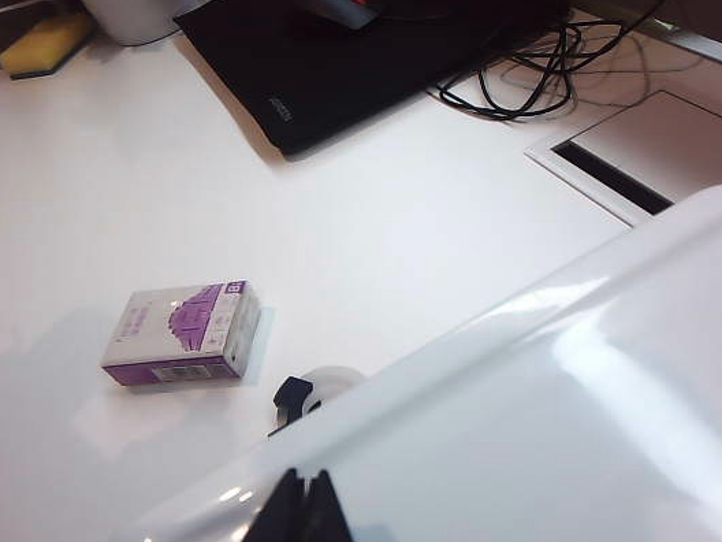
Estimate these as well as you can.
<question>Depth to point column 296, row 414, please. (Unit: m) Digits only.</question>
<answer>0.308</answer>
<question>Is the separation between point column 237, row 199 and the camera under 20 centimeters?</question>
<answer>No.</answer>
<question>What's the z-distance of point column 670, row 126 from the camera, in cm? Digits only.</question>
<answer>41.0</answer>
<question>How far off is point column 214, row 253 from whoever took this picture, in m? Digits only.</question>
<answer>0.437</answer>
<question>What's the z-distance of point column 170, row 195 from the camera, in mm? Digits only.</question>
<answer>505</answer>
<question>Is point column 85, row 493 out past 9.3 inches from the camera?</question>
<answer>Yes.</answer>
